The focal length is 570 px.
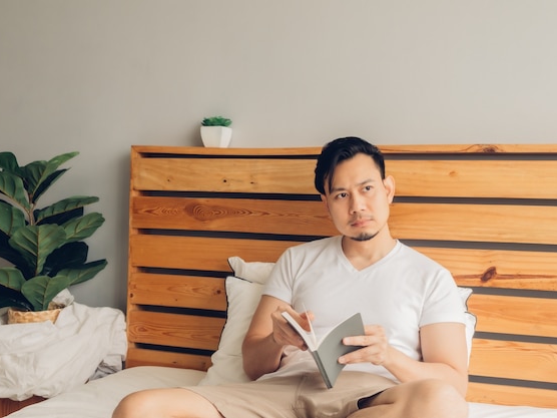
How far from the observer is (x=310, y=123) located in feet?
7.17

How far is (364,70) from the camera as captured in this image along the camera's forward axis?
6.91 ft

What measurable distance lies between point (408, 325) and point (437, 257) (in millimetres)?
437

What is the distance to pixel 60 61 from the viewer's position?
2.53 m

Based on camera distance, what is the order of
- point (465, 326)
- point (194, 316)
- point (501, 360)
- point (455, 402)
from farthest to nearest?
point (194, 316) > point (501, 360) > point (465, 326) > point (455, 402)

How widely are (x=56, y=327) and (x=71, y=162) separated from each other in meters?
0.77

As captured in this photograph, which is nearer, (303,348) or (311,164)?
(303,348)

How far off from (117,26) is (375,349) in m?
1.82

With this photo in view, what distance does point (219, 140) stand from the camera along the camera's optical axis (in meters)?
2.20

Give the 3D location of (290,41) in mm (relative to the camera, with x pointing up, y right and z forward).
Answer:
(643, 44, 2203)

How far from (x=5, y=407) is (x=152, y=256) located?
76cm

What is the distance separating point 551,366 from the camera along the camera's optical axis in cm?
185

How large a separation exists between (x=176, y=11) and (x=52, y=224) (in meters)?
1.00

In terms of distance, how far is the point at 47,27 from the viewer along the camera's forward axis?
2557mm

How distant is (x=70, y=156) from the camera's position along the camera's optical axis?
2.22 meters

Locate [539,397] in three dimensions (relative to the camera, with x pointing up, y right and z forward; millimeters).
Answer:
(-604, 837, 1855)

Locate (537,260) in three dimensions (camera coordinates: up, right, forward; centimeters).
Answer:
(-16, 83, 186)

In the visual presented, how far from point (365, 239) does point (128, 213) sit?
1.19m

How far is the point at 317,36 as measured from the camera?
7.11 ft

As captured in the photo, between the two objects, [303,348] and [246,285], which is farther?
[246,285]

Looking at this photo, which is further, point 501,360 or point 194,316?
point 194,316

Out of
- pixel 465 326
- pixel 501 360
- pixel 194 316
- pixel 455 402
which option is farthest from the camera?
pixel 194 316

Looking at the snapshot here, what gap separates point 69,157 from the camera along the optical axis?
86.6 inches
